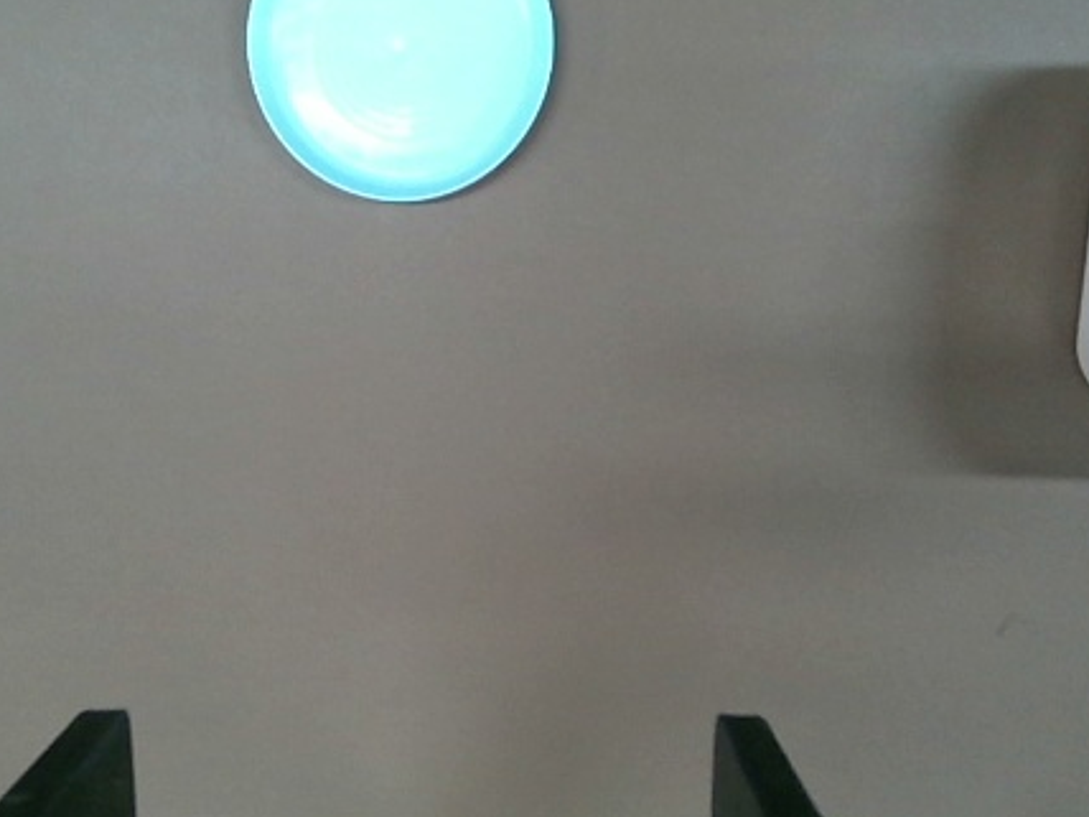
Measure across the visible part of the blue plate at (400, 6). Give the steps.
Real span ≈ 18.4 cm
Edges: (248, 40), (553, 40)
Span in pixels = 553 - 248 = 305 px
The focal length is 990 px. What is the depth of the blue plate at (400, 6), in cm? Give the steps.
Distance from the camera = focal length · real span / span in pixels = 990 · 18.4 / 305 = 59.7 cm
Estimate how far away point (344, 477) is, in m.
0.657
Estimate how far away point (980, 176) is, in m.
0.607
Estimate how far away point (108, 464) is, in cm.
66.2
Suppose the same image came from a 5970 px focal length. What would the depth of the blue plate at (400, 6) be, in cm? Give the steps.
Distance from the camera = focal length · real span / span in pixels = 5970 · 18.4 / 305 = 360.2 cm
